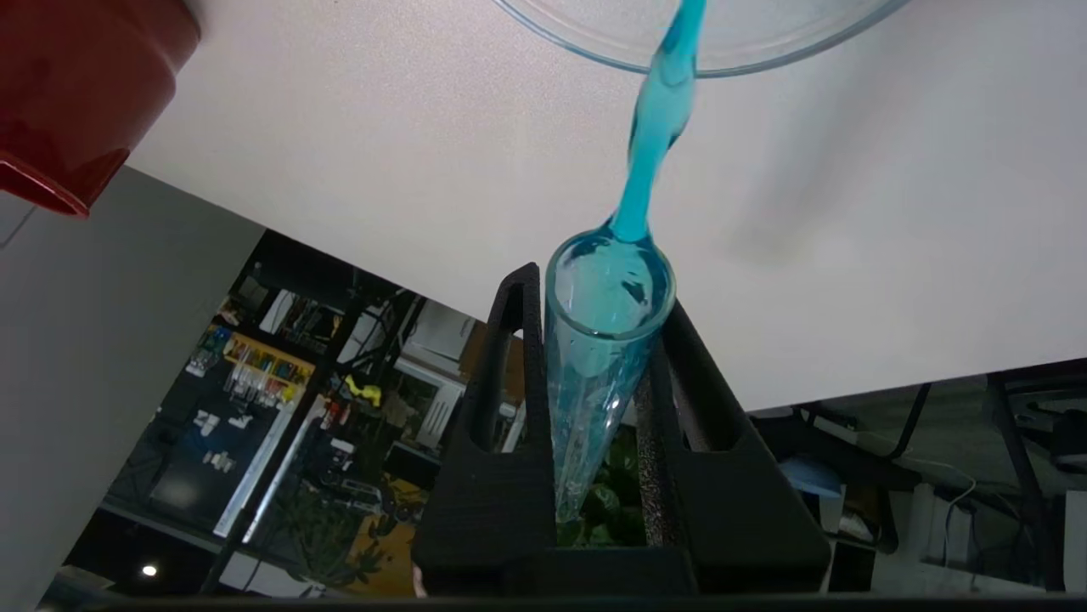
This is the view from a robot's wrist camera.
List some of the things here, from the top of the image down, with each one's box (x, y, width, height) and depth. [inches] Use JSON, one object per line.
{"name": "red cup", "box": [0, 0, 200, 217], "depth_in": 7.4}
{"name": "green plant", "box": [281, 488, 80, 98], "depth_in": 127.7}

